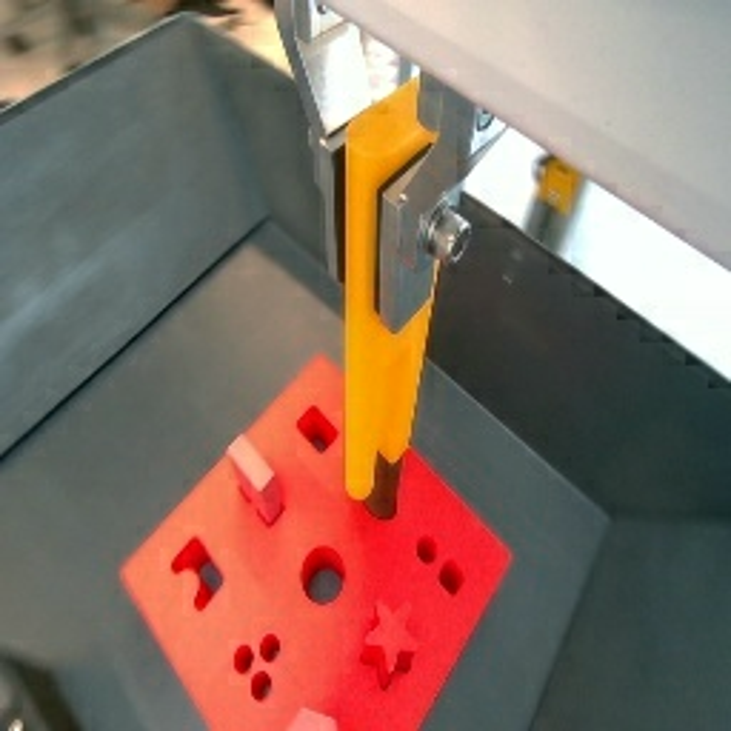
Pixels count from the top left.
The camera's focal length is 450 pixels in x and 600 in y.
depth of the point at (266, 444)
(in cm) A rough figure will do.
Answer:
Looks like 41 cm.
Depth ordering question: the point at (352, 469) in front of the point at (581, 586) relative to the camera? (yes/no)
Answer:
Yes
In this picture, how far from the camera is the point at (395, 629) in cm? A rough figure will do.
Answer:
That's 30 cm.
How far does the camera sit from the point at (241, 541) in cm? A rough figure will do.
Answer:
Maybe 37 cm.
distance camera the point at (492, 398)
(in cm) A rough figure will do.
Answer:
48 cm from the camera.
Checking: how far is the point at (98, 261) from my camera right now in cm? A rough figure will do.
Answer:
It's 49 cm away.
